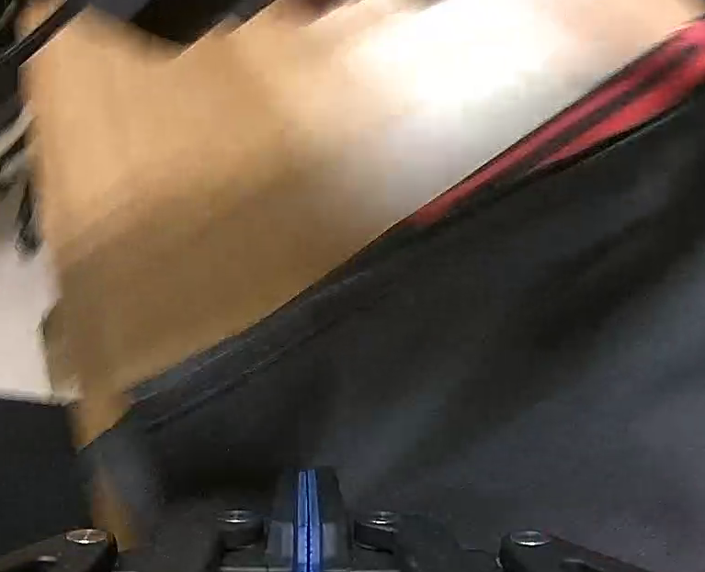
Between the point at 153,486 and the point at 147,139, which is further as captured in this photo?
the point at 147,139

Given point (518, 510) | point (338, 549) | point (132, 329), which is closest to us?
point (338, 549)

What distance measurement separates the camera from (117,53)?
320 mm

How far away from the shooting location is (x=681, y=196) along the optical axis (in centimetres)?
16.6

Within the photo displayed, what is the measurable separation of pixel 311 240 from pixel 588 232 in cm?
8.0

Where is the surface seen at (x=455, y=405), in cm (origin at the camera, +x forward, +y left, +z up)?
(16.2, -2.5, -2.8)

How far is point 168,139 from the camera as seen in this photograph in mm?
260

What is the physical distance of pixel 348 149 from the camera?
22.0 cm

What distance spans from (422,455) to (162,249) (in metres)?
0.116

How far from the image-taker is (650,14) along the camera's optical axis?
0.698 feet

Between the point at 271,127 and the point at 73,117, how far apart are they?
0.400 ft

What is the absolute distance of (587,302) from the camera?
0.162 metres

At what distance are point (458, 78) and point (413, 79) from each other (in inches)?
0.63

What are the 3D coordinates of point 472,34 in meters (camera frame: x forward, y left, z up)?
(0.232, -0.044, 0.090)

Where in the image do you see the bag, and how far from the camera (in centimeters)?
[650, 289], 15.7 centimeters

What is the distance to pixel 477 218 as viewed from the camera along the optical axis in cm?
18.3

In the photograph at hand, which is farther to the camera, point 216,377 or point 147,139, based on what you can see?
point 147,139

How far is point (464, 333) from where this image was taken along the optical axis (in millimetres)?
169
